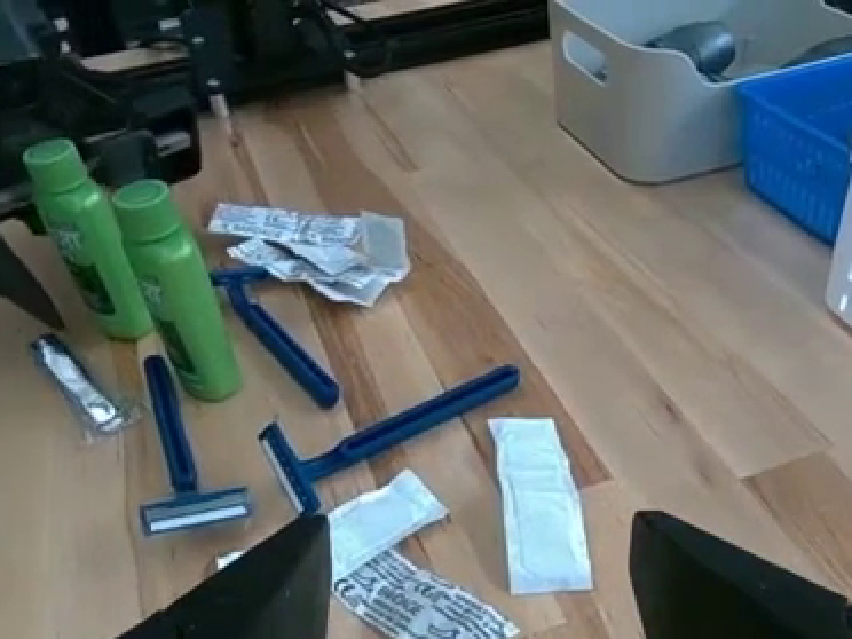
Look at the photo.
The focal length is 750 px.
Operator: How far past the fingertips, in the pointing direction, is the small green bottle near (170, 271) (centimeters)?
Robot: 19.8cm
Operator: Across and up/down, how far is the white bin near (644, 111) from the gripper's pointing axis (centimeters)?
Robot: 11.5cm to the right / 6.8cm up
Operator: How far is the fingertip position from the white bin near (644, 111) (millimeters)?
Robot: 381mm
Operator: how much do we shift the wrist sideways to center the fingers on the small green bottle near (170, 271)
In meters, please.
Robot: 0.111m to the left
